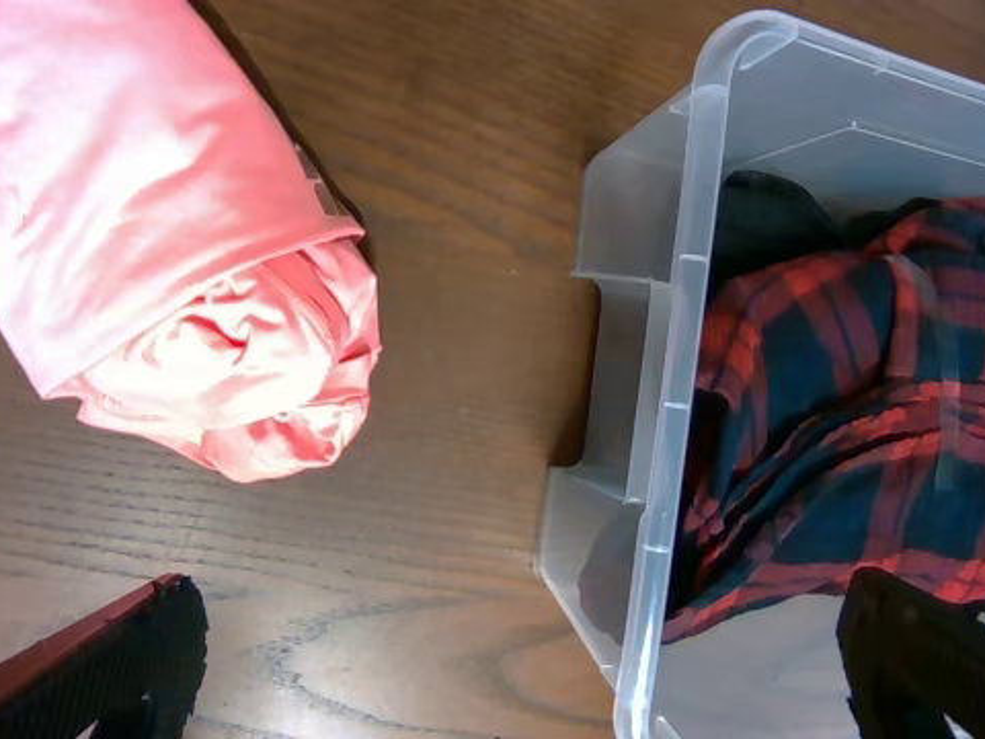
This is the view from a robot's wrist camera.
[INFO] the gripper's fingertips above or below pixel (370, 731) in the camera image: above
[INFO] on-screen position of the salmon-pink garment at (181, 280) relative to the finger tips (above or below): above
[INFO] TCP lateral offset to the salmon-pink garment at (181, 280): left by 12.2 cm
